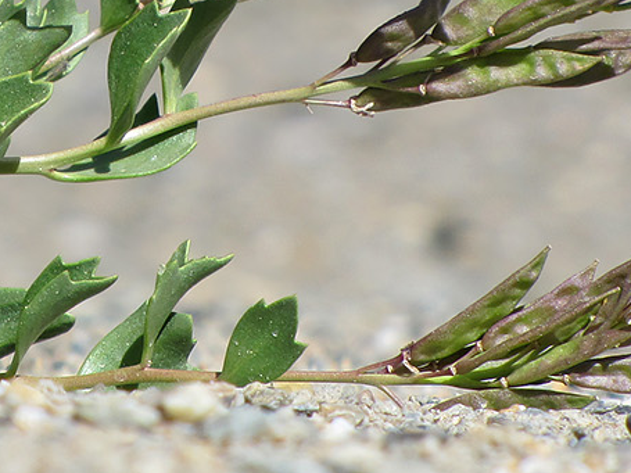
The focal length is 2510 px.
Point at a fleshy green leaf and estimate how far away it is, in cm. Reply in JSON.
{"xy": [136, 150], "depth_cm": 20.6}
